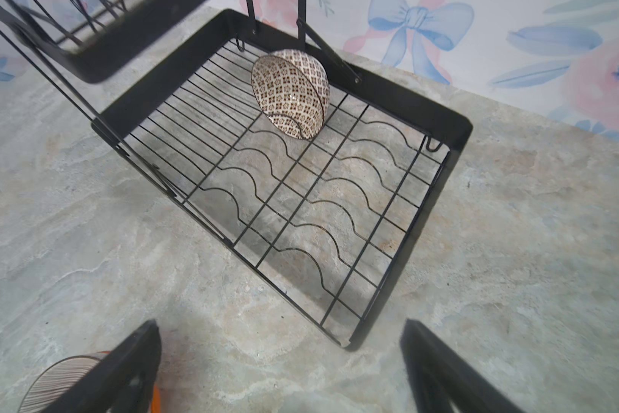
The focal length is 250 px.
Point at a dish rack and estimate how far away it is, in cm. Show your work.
Pixel: (317, 208)
Edge pixels: (172, 201), (321, 38)
Apparent span = sqrt((321 - 172)^2 + (201 - 38)^2) = 221 px
Real span: about 29.5 cm
Distance from the camera = focal length * real span / apparent span = 250 * 29.5 / 221 = 33.4 cm
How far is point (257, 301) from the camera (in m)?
0.302
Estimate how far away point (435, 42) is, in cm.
38.5
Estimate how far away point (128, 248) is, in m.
0.339
